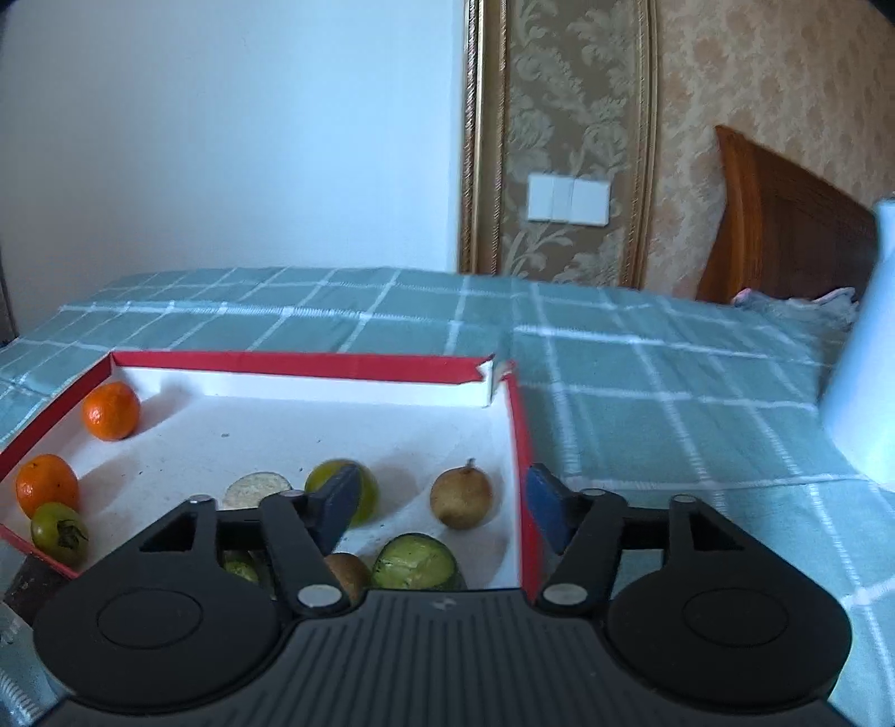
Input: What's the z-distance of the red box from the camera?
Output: ~0.268 meters
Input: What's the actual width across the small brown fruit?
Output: ~0.030 meters
